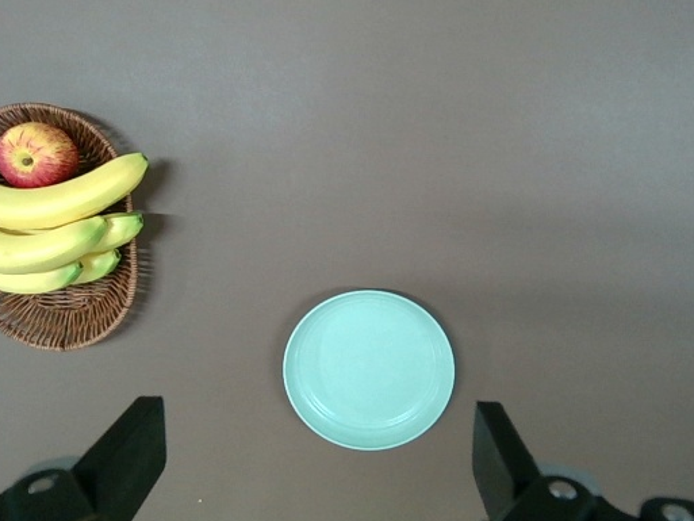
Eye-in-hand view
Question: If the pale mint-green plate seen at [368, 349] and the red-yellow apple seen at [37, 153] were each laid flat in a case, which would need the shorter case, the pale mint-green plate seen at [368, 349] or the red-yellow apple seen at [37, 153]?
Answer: The red-yellow apple

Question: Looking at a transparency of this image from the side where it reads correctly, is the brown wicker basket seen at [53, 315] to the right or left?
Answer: Left

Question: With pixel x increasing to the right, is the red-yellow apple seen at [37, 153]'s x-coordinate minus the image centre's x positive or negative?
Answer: Negative

